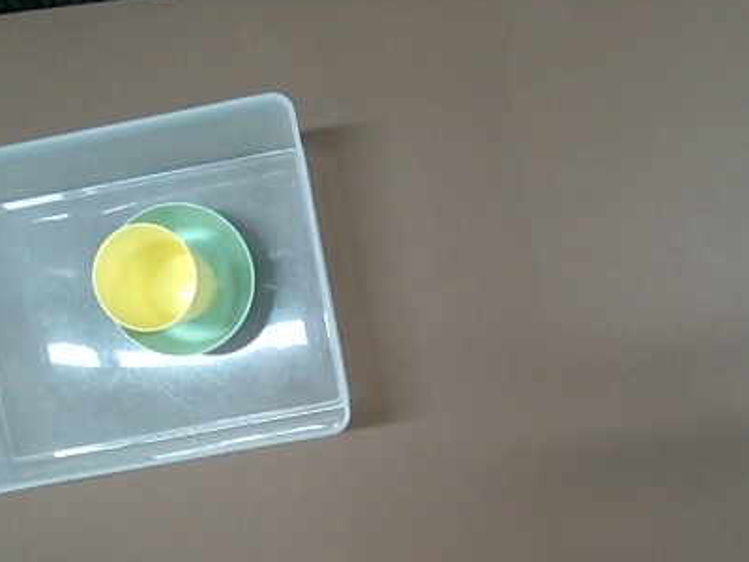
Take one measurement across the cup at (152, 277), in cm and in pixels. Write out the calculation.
Actual span ≈ 7.7 cm
Edge pixels: (112, 318), (186, 244)
Span in the image = √((186 - 112)² + (318 - 244)²) = 105 px
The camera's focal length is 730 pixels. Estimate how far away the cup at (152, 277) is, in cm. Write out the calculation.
Depth = focal length · actual span / span in the image = 730 · 7.7 / 105 = 53.5 cm
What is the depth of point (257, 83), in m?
0.595
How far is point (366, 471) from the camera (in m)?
0.614
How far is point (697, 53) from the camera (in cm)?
59.1
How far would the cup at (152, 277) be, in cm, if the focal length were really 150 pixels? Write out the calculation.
Depth = focal length · actual span / span in the image = 150 · 7.7 / 105 = 11.0 cm
